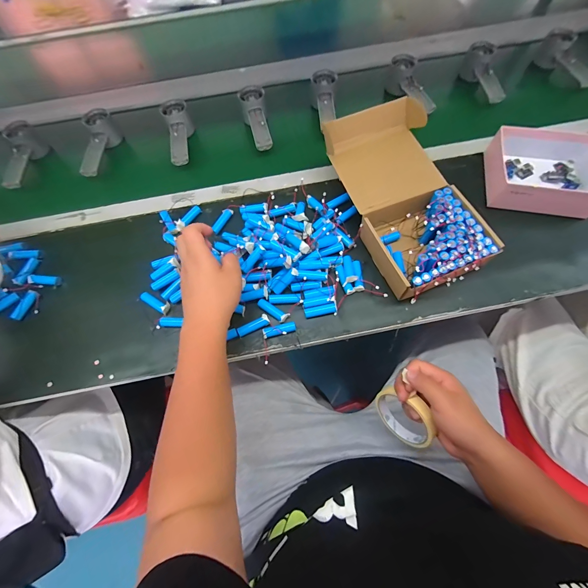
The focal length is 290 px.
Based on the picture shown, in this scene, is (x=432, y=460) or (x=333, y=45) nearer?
(x=432, y=460)

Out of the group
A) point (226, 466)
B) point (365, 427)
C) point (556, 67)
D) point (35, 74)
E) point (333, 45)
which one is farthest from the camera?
point (333, 45)

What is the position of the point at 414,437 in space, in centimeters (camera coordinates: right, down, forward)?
(17.6, 21.0, 41.9)

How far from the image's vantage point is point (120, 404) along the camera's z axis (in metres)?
0.57

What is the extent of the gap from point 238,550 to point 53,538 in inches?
15.67

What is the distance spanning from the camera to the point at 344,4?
3.840ft

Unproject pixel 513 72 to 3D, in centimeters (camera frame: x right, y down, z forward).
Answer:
(53.8, -54.3, 70.3)

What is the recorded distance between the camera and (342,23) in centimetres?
123.5

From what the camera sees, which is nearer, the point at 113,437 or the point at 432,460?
the point at 432,460

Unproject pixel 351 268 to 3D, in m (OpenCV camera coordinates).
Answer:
(0.093, -0.042, 0.467)

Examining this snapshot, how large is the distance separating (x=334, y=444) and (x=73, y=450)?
1.452ft

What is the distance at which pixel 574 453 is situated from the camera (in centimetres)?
52.1

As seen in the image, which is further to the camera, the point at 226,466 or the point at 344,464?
the point at 344,464

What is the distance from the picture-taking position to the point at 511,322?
643 mm

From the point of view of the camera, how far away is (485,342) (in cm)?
61.8

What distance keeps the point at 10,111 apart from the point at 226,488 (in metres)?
1.08

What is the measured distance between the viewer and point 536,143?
0.51m

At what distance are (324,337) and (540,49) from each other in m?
0.83

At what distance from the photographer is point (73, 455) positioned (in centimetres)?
48.0

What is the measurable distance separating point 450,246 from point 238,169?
54.3 cm

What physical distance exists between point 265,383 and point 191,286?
0.28 meters

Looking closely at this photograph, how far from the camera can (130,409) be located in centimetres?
58.0

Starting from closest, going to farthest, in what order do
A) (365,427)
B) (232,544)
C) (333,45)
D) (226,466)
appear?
(232,544) → (226,466) → (365,427) → (333,45)
